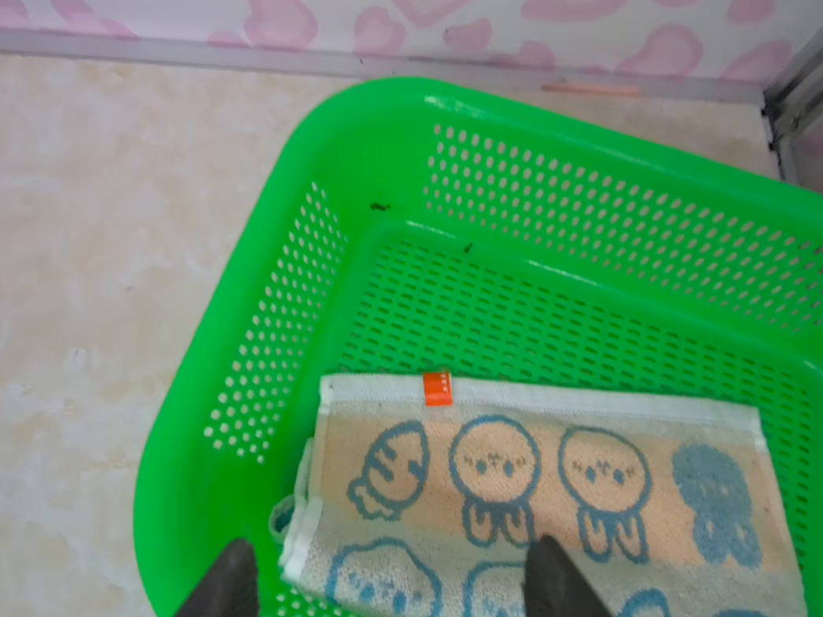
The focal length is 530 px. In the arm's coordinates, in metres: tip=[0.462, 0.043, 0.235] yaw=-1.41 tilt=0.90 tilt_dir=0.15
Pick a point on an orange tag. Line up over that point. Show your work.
Orange tag: pixel (436, 380)
Where the gripper would land: (377, 542)
Error right in the picture ≈ 0.034 m
Error up in the picture ≈ 0.078 m
Picture right, in the arm's axes = (cos(yaw), sin(yaw)) = (cos(-1.41), sin(-1.41)) = (0.160, -0.987)
Picture up, in the arm's axes = (-sin(yaw), cos(yaw)) = (0.987, 0.160)
Move = error right × picture right + error up × picture up = 0.034 × (0.160, -0.987) + 0.078 × (0.987, 0.160) = (0.082, -0.021) m
New position = tip + move = (0.462, 0.043) + (0.082, -0.021) = (0.544, 0.022) m
Length of the move = √(0.082² + (-0.021)²) = 0.085 m
Already lined up (within 0.02 m)? 0.085 ≥ 0.02, so no
